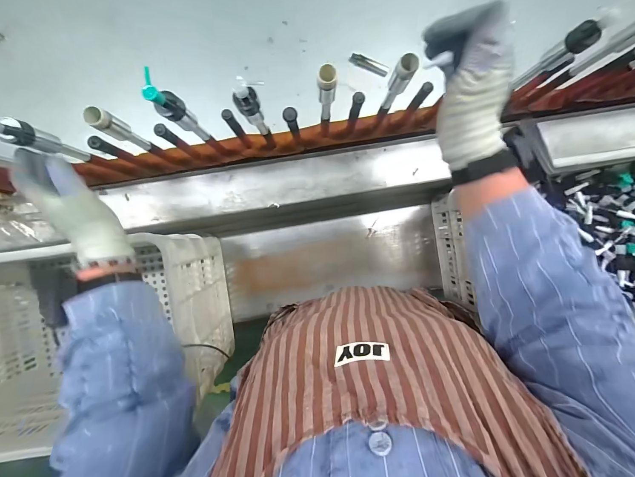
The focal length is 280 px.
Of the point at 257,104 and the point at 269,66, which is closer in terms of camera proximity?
the point at 257,104

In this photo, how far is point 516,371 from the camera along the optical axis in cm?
28.8

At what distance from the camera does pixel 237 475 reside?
0.187 metres

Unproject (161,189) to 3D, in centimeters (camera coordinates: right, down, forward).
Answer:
(-32.6, -10.2, 58.2)

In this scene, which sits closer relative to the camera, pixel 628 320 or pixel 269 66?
pixel 628 320

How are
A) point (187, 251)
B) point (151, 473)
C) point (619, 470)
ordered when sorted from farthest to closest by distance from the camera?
point (187, 251) > point (151, 473) > point (619, 470)

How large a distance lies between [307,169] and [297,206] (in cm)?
30.8

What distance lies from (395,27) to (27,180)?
66.8 cm

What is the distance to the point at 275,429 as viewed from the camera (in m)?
0.205

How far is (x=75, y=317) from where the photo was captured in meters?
0.331

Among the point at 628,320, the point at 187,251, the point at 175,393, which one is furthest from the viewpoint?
the point at 187,251

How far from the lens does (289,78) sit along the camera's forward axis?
22.57 inches

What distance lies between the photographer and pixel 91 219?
359 millimetres

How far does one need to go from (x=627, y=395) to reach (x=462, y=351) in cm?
10.5

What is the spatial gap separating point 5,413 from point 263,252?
2.294ft

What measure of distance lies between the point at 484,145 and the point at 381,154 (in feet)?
1.027

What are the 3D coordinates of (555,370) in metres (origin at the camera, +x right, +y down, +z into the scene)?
(0.207, 0.115, 0.242)

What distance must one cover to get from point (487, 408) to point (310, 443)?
0.424 feet

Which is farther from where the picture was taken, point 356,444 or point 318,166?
point 318,166

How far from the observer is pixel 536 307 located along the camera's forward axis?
28.0 cm

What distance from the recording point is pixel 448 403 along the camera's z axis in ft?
0.640

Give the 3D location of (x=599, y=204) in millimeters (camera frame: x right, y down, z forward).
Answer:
(644, -77, 635)

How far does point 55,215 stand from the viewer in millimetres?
347
